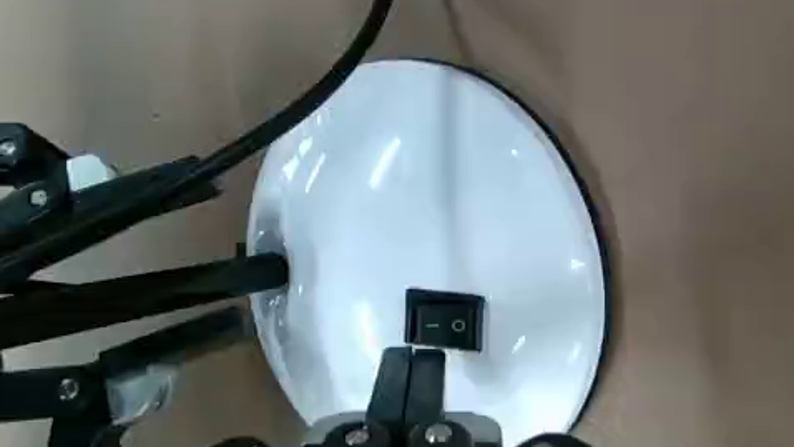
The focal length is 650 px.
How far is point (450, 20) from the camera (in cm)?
19.8
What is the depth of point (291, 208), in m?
0.219
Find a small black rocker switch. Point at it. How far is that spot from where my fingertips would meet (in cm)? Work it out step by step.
Where the fingertips would meet: pixel (418, 377), depth ≈ 15.6 cm
Small black rocker switch: pixel (446, 323), depth ≈ 17.3 cm
Forward = object depth - fingertip depth = 17.3 - 15.6 = 1.7 cm
Right of the fingertips ≈ 0.6 cm
Down from the fingertips ≈ -0.9 cm
Distance = sqrt(forward^2 + right^2 + down^2) = sqrt(1.7^2 + 0.6^2 + (-0.9)^2) = 2.0 cm
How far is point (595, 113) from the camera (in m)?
0.172
